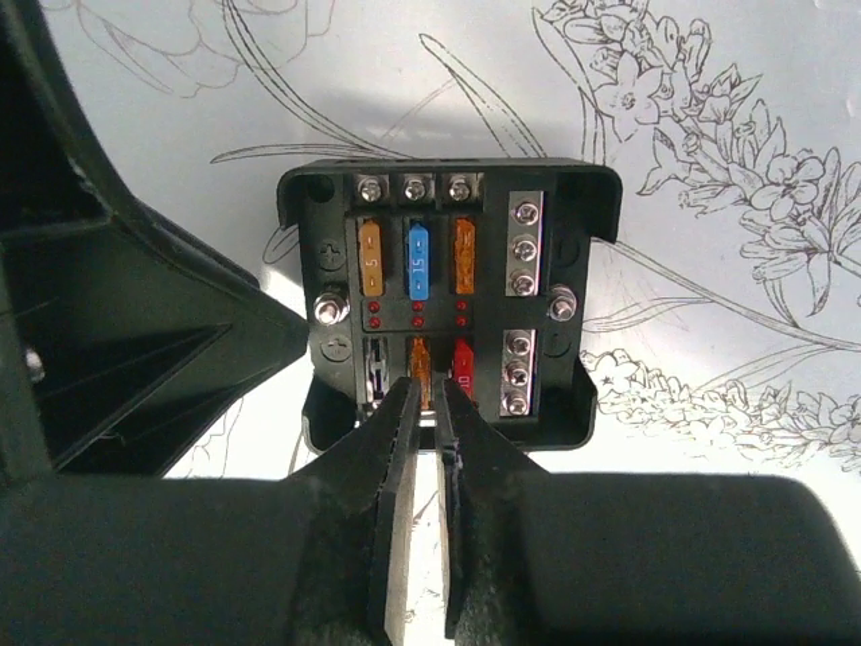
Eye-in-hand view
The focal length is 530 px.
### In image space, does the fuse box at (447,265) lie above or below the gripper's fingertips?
above

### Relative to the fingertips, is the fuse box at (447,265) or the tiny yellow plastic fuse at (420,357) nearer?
the tiny yellow plastic fuse

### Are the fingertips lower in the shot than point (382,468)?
no

